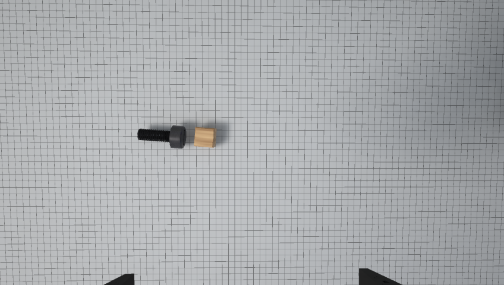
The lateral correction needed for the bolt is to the left.
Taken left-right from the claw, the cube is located 5.3 cm to the left.
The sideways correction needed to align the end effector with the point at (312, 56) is 9.0 cm to the right.
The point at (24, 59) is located 42.3 cm from the end effector's fingertips.
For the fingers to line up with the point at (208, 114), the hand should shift 5.3 cm to the left.
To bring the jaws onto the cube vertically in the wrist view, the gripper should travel 6.1 cm up.
